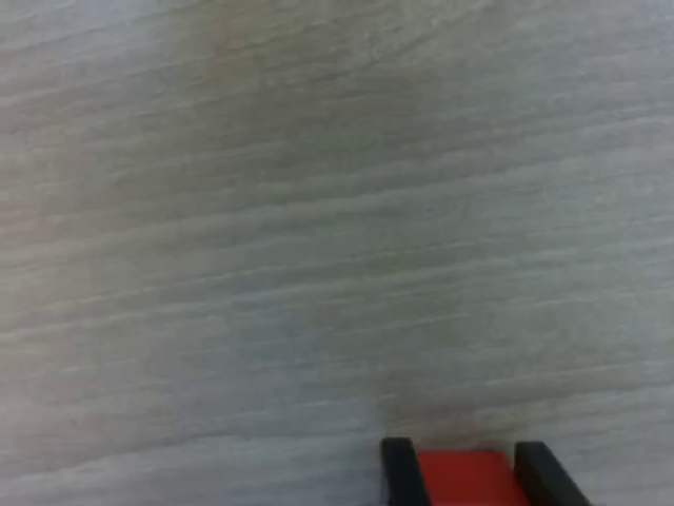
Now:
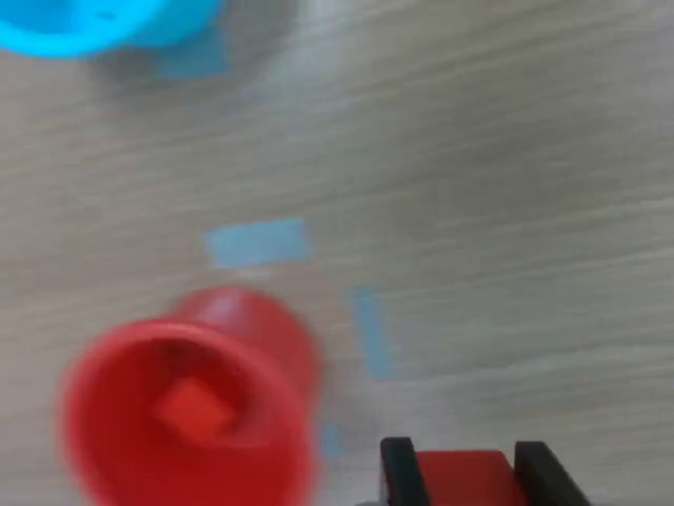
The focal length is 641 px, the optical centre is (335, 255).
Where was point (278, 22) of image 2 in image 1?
out of view
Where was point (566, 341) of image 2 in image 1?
[150, 429]
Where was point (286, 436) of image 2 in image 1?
out of view
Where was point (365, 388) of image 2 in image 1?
out of view
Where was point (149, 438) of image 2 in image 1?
out of view
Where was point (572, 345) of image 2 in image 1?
[160, 436]
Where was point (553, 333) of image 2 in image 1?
[130, 417]
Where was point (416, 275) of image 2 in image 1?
out of view
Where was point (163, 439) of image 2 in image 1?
out of view
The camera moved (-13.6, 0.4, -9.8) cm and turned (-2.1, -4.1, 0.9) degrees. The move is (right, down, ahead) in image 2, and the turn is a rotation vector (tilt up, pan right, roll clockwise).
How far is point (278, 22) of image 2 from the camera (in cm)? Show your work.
Same point in image 1: out of view, so can't triangulate
Depth ≈ 26.2 cm
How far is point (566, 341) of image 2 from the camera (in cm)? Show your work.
Same point in image 1: (150, 429)
Lens distortion: small
Without the rotation = (150, 429) rotated by (2.1, 4.1, -0.9) degrees = (203, 404)
Shift in x = 203 - 566 = -363 px
Pixels from centre = 203 - 335 = -132 px
Depth = (focal length · move right - pixels from centre · move ahead) / shift = (641 · (-13.6) - (-132) · (-9.8)) / (-363) = (-8717.6 - 1293.6) / (-363) = -10011.2 / (-363) = 27.6 cm
